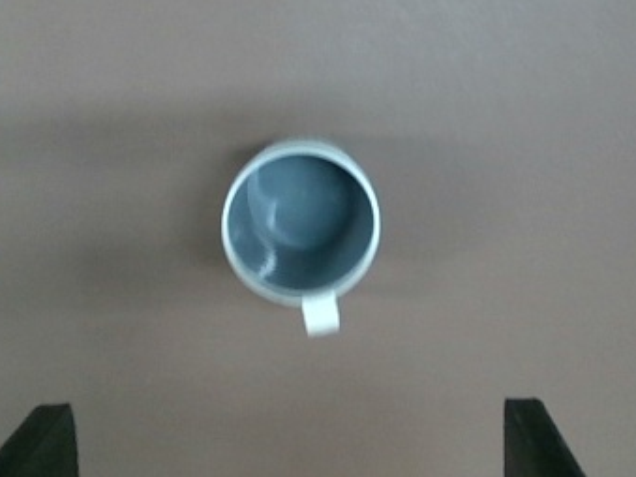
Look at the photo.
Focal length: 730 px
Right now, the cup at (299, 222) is 0.30 m from the gripper tips.
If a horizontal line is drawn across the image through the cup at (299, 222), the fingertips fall below it.
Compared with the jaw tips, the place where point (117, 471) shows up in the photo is lower.
